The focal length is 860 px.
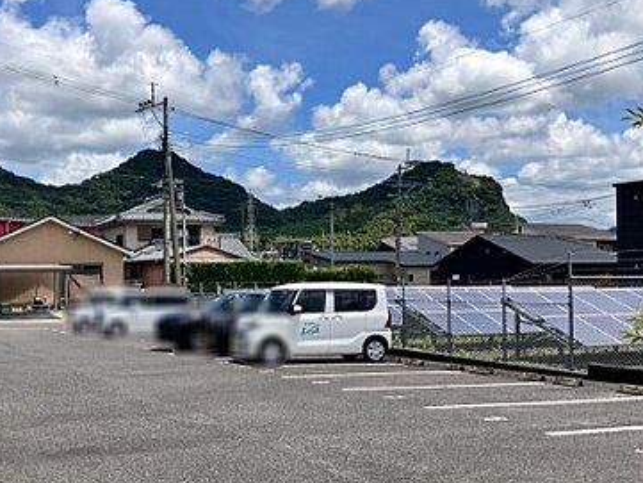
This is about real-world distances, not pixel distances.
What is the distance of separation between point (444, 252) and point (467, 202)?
19.6 meters

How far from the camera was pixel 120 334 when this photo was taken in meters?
11.5

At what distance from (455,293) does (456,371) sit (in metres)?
4.87

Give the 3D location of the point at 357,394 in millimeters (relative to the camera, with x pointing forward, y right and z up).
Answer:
(10746, 444, -1915)

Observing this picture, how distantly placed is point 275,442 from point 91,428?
193cm

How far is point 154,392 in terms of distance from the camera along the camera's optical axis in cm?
1081

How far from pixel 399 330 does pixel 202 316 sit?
4143 millimetres

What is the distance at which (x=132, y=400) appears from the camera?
10.1 meters

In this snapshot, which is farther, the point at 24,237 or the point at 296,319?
the point at 24,237

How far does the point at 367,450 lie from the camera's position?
714cm

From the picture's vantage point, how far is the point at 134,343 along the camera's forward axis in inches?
722

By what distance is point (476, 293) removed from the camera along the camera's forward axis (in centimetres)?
1883

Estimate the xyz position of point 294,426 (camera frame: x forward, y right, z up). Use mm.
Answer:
(8262, -258, -1786)

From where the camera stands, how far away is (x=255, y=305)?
16407mm

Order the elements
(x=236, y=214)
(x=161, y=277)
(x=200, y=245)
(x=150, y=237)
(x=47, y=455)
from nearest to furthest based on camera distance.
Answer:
(x=47, y=455)
(x=161, y=277)
(x=150, y=237)
(x=200, y=245)
(x=236, y=214)

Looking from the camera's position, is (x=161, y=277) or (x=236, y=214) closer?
(x=161, y=277)

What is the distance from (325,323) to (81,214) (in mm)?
29183

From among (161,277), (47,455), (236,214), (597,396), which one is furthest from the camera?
(236,214)

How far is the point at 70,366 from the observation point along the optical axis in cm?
1407

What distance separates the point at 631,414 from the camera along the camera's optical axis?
9330 mm

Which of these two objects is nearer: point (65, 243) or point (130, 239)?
point (65, 243)

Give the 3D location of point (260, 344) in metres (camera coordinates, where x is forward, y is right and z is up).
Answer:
(15.34, -1.08, -1.85)

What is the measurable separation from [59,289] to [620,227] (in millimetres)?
32913
